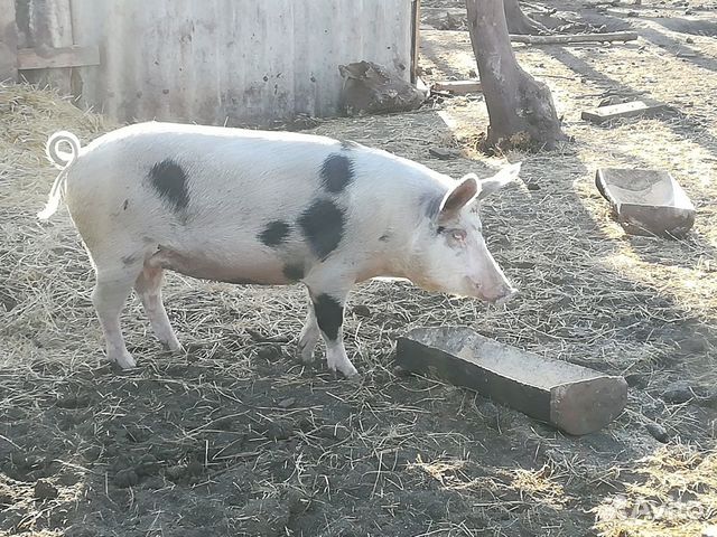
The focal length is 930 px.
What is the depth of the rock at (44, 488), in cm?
290.8
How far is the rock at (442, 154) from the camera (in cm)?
727.7
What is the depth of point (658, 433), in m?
3.393
